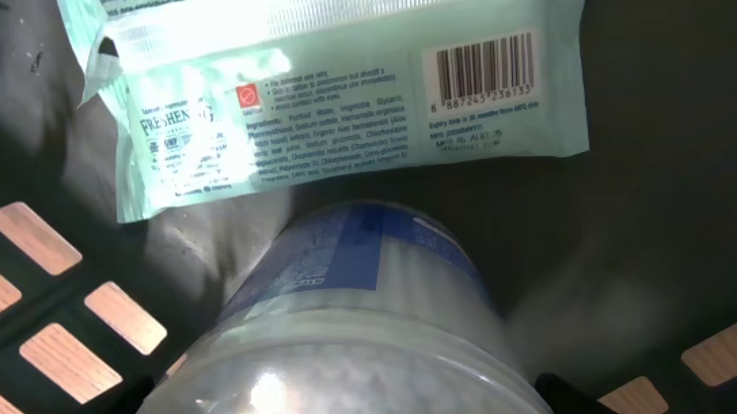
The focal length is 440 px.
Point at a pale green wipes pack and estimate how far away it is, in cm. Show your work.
Pixel: (270, 94)
Edge pixels: (111, 110), (584, 110)
Apparent size = 584 − 111 = 473 px
Physical size ≈ 12.3 cm
Distance = focal length × physical size / apparent size = 440 × 12.3 / 473 = 11.4 cm
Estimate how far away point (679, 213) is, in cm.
11.9
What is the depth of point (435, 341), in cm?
6.8
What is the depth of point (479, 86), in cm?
10.6
